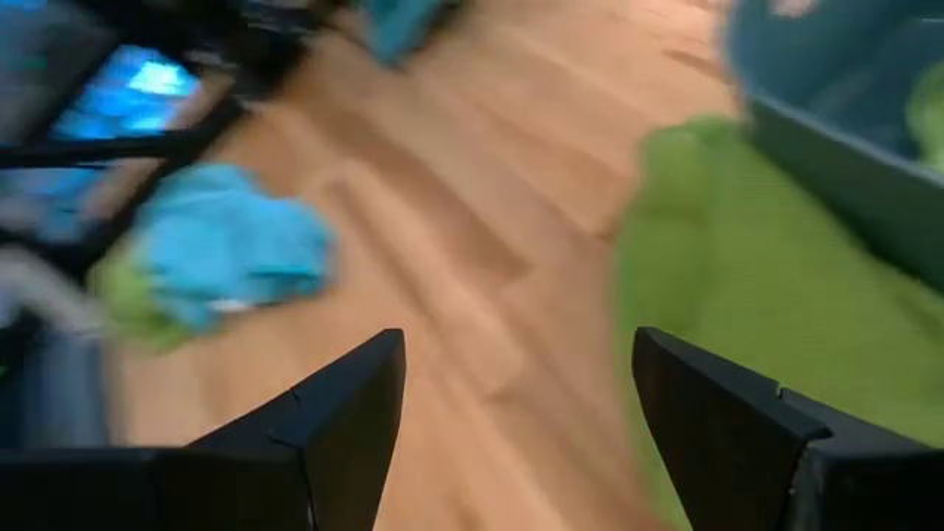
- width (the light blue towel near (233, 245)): 17.9 centimetres
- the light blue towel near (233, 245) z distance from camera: 44.8 centimetres
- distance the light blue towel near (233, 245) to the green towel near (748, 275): 42.4 centimetres
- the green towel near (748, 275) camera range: 21.4 centimetres
